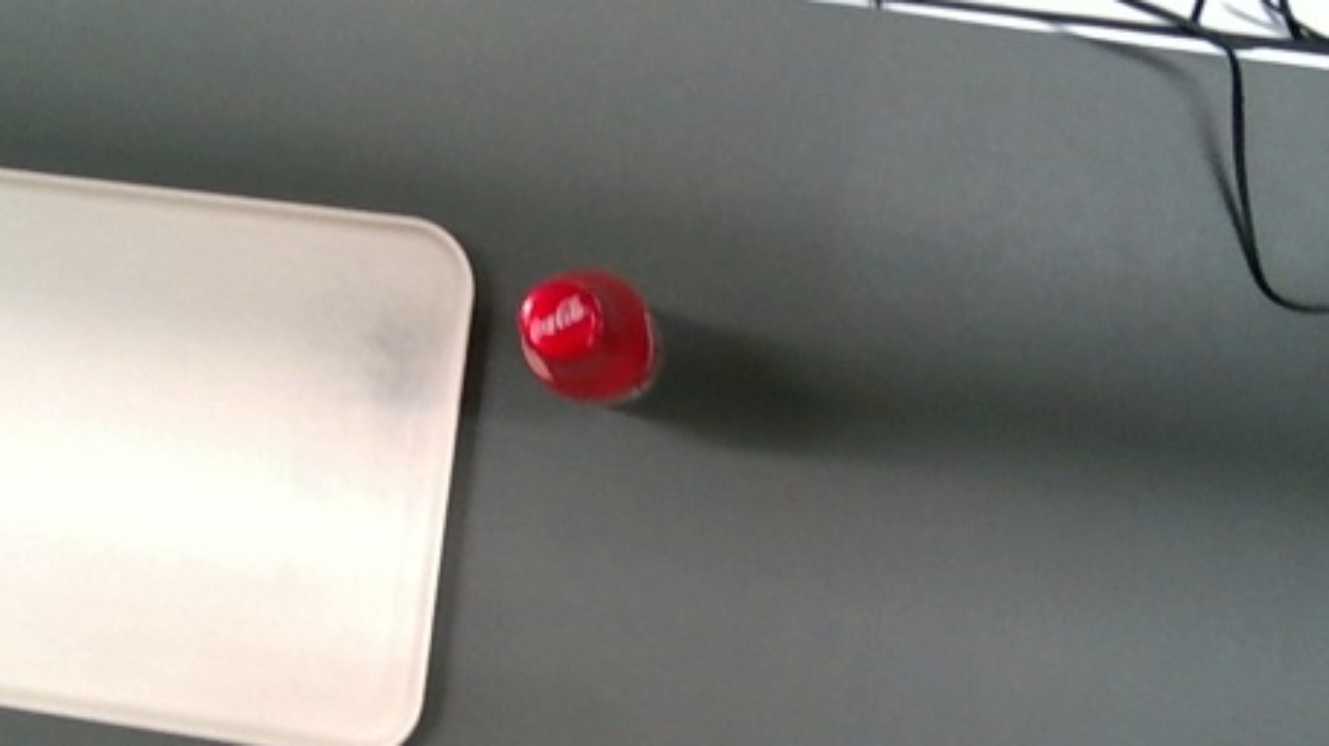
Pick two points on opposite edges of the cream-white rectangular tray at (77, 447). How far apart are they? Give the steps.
Real size ≈ 27.0 cm
Edge pixels: (50, 713), (115, 184)
Size in the image = √((115 - 50)² + (713 - 184)²) = 533 px
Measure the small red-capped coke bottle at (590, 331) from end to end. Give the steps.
Real size ≈ 4.9 cm
Edge pixels: (590, 272), (590, 400)
Size in the image = 400 - 272 = 128 px
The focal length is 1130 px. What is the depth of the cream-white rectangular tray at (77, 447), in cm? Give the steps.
Depth = focal length · real size / size in the image = 1130 · 27.0 / 533 = 57.2 cm
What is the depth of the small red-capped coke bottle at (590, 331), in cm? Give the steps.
Depth = focal length · real size / size in the image = 1130 · 4.9 / 128 = 43.3 cm
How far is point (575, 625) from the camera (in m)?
0.55
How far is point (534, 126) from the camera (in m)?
0.55
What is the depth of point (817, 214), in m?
0.54
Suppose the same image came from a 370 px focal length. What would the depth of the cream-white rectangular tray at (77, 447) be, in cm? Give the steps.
Depth = focal length · real size / size in the image = 370 · 27.0 / 533 = 18.7 cm
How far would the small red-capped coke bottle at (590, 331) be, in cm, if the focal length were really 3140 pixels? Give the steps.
Depth = focal length · real size / size in the image = 3140 · 4.9 / 128 = 120.2 cm
